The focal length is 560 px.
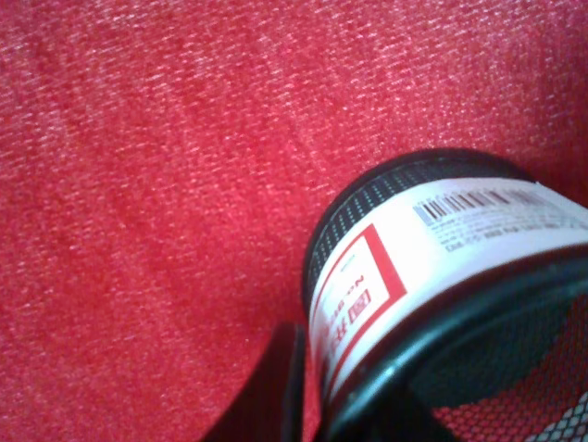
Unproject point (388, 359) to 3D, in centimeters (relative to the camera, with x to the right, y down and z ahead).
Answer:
(1.3, 1.9, 7.7)

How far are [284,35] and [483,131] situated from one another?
60 mm

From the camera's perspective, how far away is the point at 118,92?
15.3 centimetres

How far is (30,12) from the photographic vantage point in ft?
0.486

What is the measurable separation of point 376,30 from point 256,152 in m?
0.046

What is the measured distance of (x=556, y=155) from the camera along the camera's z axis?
15.7 centimetres

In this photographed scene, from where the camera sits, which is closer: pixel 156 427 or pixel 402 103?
pixel 402 103

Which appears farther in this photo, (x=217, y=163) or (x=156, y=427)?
(x=156, y=427)

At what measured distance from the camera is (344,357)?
8.7 cm

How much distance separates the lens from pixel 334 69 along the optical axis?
152 millimetres

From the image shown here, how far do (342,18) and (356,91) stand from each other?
0.062 feet

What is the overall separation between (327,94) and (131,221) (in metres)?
0.067

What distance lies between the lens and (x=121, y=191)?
0.161 metres

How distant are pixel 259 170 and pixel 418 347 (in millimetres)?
94

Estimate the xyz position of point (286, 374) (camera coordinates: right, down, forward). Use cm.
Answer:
(-0.1, 2.6, 9.7)

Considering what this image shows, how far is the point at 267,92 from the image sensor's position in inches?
6.04

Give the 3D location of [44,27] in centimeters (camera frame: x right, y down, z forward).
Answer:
(-6.5, -5.1, 14.9)

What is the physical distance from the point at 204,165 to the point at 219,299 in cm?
4.1

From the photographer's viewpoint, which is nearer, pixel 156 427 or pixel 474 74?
pixel 474 74

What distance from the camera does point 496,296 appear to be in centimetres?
7.3

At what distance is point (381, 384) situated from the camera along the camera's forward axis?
0.253ft
